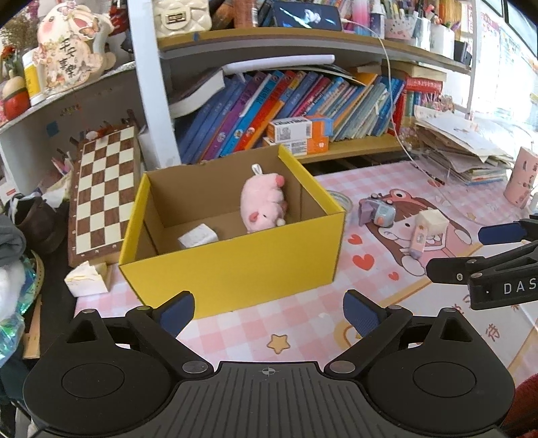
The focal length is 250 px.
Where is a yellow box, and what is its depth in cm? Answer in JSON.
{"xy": [235, 263], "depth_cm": 25.2}
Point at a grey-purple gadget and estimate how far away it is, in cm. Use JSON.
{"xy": [377, 211], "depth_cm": 39.4}
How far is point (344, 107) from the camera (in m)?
0.558
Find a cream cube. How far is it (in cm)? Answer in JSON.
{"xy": [432, 221], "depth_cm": 37.4}
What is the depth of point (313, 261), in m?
0.287
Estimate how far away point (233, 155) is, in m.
0.396
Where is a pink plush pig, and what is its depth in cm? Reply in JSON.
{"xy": [264, 206], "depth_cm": 37.8}
